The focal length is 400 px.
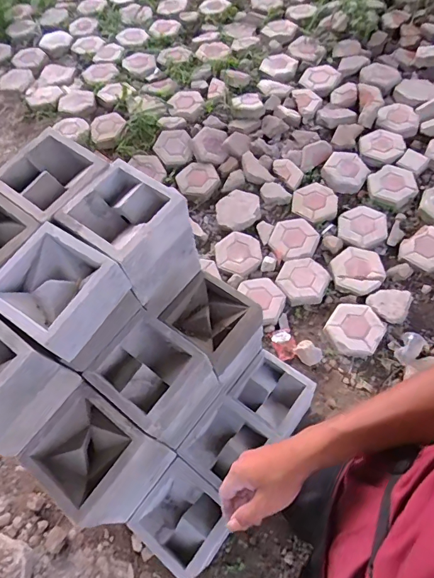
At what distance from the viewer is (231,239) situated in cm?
176.1

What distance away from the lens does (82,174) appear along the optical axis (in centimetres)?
89.7

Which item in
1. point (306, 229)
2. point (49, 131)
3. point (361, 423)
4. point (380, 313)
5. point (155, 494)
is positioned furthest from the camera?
point (306, 229)

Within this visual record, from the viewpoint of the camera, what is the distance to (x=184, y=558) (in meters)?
0.965

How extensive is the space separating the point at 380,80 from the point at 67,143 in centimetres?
190.5

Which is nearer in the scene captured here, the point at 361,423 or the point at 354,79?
the point at 361,423

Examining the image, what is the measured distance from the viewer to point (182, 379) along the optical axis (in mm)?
851

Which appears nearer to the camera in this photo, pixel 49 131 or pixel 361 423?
pixel 361 423

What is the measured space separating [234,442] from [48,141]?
87.9cm

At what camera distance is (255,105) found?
2065mm

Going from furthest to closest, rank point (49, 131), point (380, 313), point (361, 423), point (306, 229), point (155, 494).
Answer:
point (306, 229) > point (380, 313) > point (155, 494) > point (49, 131) > point (361, 423)

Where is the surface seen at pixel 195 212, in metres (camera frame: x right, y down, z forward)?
(-0.102, -0.363, 1.890)

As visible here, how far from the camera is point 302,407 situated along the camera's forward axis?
117.4cm

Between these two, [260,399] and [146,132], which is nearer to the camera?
[260,399]

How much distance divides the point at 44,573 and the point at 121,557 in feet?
0.806

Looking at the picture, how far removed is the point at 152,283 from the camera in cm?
92.4

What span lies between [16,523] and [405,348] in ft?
4.990

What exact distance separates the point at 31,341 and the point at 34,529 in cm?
104.2

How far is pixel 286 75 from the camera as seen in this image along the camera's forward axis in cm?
213.2

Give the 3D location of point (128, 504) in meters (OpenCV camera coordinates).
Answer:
(-0.214, 0.521, 0.970)

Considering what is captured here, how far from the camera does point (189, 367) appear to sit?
0.859 meters

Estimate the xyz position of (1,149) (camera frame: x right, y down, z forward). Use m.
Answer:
(-1.145, -0.740, 2.134)

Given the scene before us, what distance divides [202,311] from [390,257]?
100.5cm
